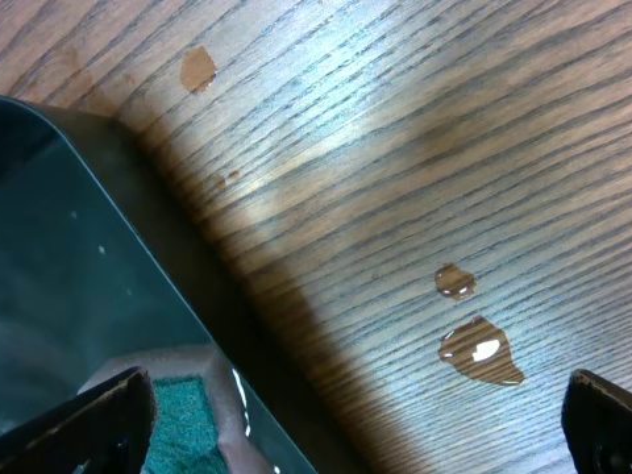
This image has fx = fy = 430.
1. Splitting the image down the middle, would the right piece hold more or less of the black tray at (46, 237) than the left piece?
Less.
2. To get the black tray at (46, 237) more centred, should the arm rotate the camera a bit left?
Yes.
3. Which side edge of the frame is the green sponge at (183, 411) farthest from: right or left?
Right.
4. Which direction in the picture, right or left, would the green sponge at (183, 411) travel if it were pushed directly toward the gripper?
Right.
